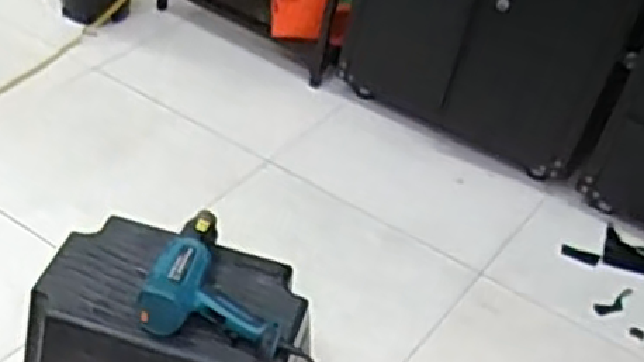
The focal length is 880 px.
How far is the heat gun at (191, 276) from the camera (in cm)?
129.3
